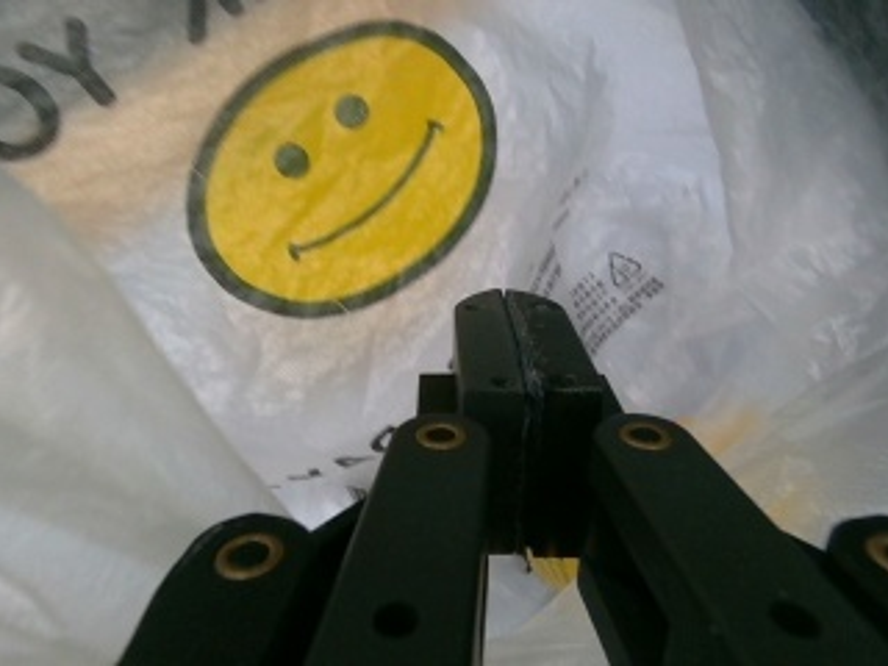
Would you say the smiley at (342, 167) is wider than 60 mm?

Yes.

